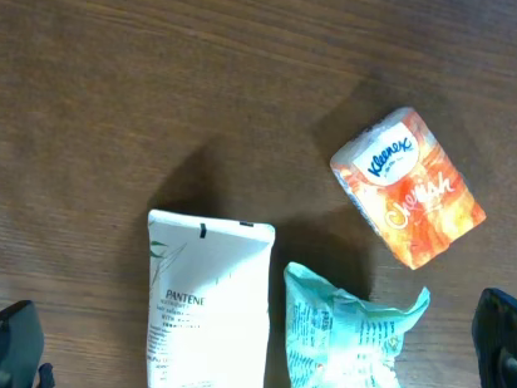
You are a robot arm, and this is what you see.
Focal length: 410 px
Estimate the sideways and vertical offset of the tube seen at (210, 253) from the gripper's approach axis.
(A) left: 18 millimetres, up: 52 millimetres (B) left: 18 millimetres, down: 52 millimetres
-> (B) left: 18 millimetres, down: 52 millimetres
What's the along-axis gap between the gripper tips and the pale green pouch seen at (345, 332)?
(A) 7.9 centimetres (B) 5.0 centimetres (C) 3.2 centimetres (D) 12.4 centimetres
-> (A) 7.9 centimetres
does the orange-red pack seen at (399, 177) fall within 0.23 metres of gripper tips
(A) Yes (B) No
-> (A) Yes
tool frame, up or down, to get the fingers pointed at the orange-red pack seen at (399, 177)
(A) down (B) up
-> (A) down
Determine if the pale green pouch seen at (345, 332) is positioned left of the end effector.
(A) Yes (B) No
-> (B) No
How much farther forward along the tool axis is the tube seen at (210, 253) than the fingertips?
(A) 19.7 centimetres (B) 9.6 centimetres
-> (B) 9.6 centimetres
